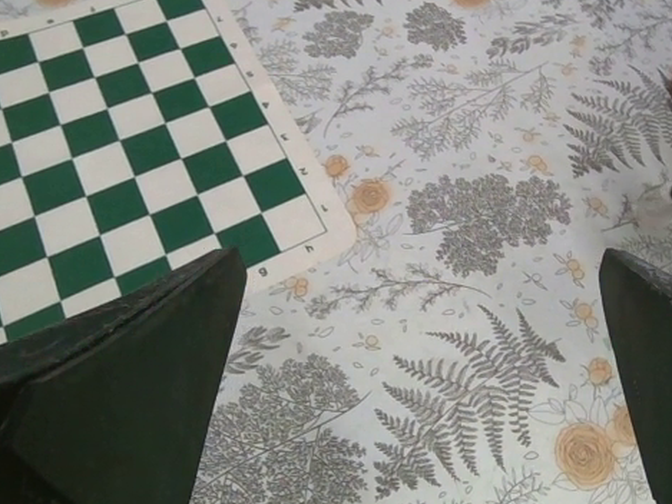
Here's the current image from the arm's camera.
[request] Must the jaws be moved left so they line up with the chessboard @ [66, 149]?
[reply] Yes
[request] If the end effector travels 0.4m straight along where it's pointed, does it stop short of the chessboard?
[reply] No
